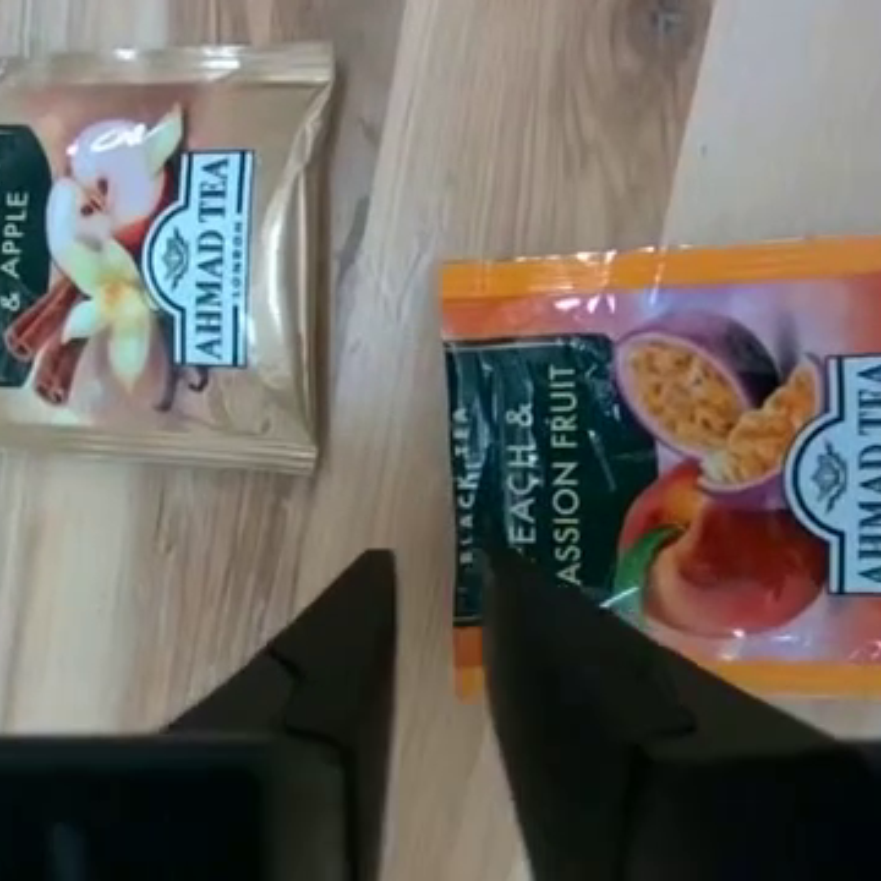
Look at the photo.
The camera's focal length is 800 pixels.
Operator: how far to strafe and how far to raise or lower to aim at the orange peach sachet seen at 725,458
In cm, please.
Robot: right by 4.0 cm; up by 1.6 cm
Operator: What is the up/down distance the TCP must travel in the tool frame to align with the pale vanilla sachet seen at 111,258 in cm?
Robot: up by 4.1 cm
Operator: Estimate how much forward motion is left before the fingertips draw even with the orange peach sachet seen at 725,458. In cm, please.
Robot: approximately 0.7 cm
Operator: Please report the left/right offset of the pale vanilla sachet seen at 111,258 from the gripper. In cm, please.
Robot: left by 5.1 cm
Operator: tcp to the pale vanilla sachet seen at 111,258 along the approach axis, how far
In cm, please.
Robot: approximately 3.1 cm
